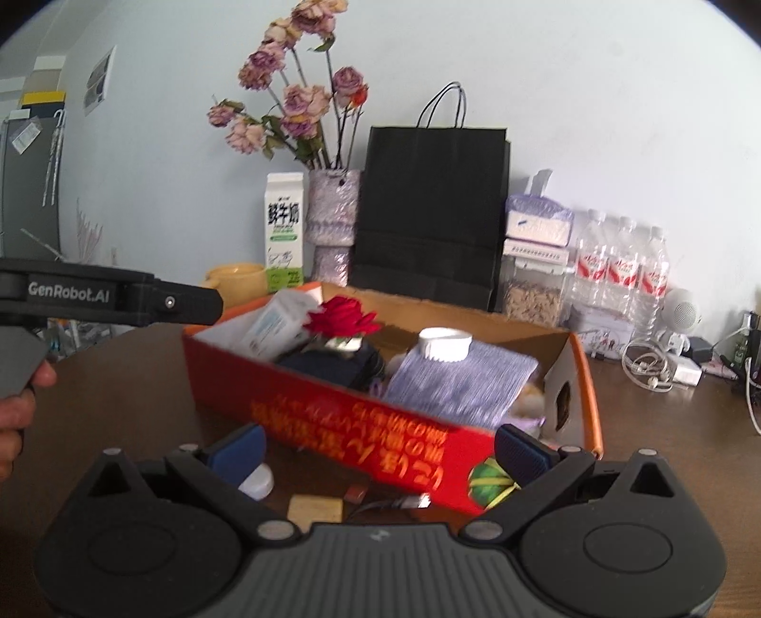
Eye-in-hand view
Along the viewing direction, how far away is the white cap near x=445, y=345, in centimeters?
26.7
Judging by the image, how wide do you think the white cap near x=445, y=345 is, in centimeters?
4.0
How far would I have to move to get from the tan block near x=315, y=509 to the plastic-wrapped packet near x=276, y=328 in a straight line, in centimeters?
16.6
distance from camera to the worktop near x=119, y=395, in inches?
11.6
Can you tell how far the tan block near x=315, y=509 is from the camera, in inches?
7.6
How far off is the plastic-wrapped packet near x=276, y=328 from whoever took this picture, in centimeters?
30.3
